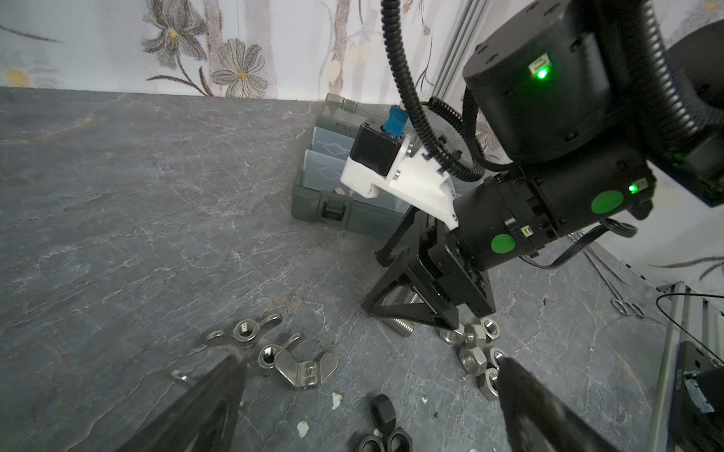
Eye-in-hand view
Measured sideways from the fingers, the position of the organizer box near <332, 209> is 4.2 centimeters to the left.
Projected onto the approach axis, the distance from the fingertips to the organizer box near <332, 209> comes to 21.0 centimeters.
